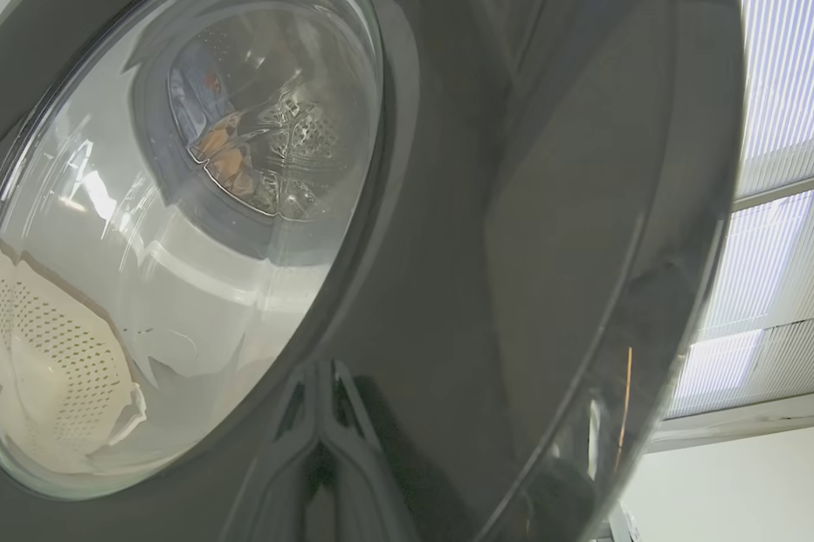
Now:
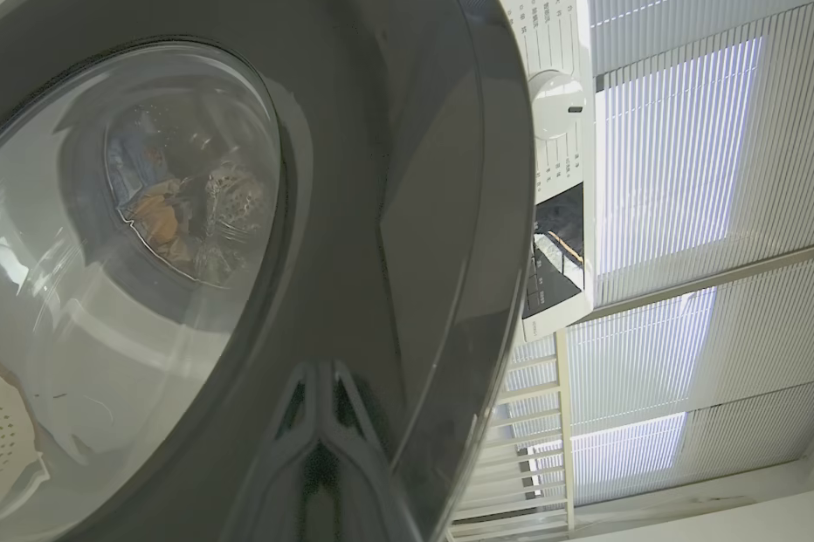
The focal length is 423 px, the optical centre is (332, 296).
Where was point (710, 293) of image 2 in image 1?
[805, 198]
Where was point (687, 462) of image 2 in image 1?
[759, 381]
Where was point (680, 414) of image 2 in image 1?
[757, 331]
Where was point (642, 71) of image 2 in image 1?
out of view
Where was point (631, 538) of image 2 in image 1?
[692, 452]
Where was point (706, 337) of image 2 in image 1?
[795, 248]
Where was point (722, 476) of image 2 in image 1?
[796, 393]
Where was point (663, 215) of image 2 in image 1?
[759, 111]
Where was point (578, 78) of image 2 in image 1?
out of view
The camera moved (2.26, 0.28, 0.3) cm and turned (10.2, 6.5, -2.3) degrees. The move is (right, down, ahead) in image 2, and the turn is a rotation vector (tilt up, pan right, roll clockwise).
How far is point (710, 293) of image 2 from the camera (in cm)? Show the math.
Same point in image 1: (805, 198)
Lens distortion: too large to triangulate
Depth ≈ 139.1 cm
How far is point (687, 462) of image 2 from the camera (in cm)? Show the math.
Same point in image 1: (759, 381)
Lens distortion: too large to triangulate
Depth ≈ 180.5 cm
